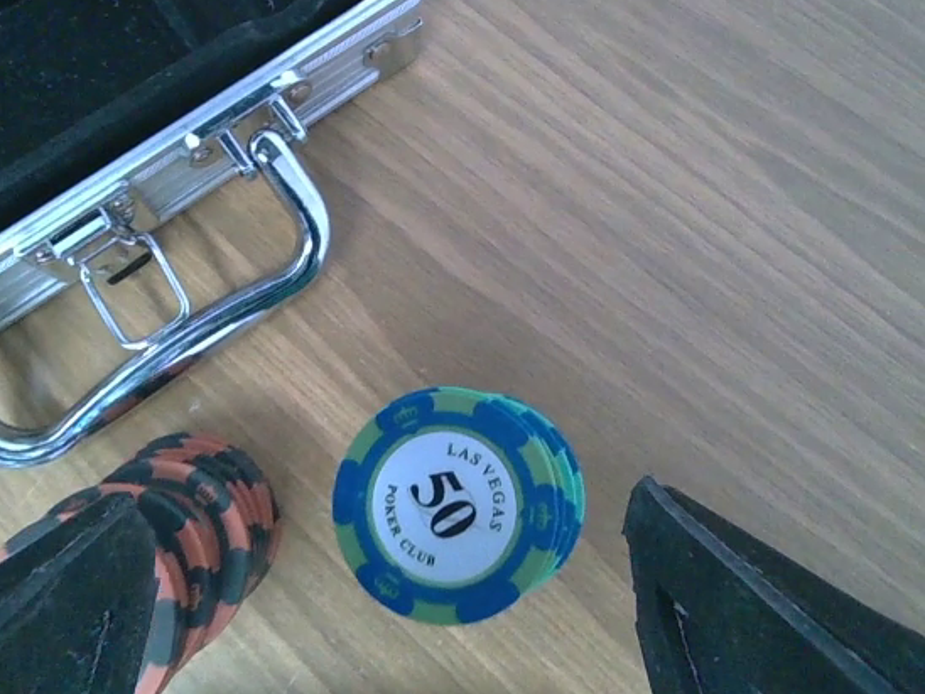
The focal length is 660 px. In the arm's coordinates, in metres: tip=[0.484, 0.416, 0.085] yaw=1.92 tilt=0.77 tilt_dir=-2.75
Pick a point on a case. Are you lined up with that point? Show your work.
Case: at (108, 63)
Going straight down, the gripper lands at: (396, 522)
Offset right in the image ≈ -0.083 m
Offset up in the image ≈ 0.125 m
Image right, in the arm's axes = (cos(yaw), sin(yaw)) = (cos(1.92), sin(1.92)) = (-0.342, 0.940)
Image up, in the arm's axes = (-sin(yaw), cos(yaw)) = (-0.940, -0.342)
Move = offset right × image right + offset up × image up = -0.083 × (-0.342, 0.940) + 0.125 × (-0.940, -0.342) = (-0.089, -0.121) m
Target = tip + move = (0.484, 0.416) + (-0.089, -0.121) = (0.395, 0.295) m
Length of the move = √((-0.089)² + (-0.121)²) = 0.150 m
Lined up (within 0.02 m)? 0.150 ≥ 0.02, so no
